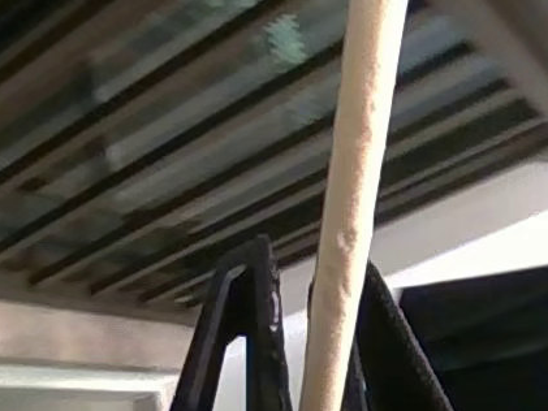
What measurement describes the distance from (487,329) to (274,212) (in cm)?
51.5

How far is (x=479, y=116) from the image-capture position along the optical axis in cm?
118.3

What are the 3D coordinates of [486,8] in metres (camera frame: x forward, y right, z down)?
(0.912, 0.215, -0.199)

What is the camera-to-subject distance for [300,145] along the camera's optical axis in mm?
1123

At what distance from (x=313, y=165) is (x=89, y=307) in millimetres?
498

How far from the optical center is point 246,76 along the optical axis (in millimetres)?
924

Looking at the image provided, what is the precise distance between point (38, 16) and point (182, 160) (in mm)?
341

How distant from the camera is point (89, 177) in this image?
105.6cm

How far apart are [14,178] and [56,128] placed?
0.306 feet

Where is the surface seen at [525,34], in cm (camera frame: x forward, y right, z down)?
(98.1, 27.4, -18.5)

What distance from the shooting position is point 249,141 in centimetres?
107.9

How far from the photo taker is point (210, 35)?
2.774 feet

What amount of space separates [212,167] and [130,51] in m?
0.30

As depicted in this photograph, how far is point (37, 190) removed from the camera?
1046 millimetres

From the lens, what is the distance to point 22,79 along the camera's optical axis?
825mm

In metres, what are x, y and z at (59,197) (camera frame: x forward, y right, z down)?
(1.080, -0.277, -0.010)

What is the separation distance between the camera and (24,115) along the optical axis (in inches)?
34.95
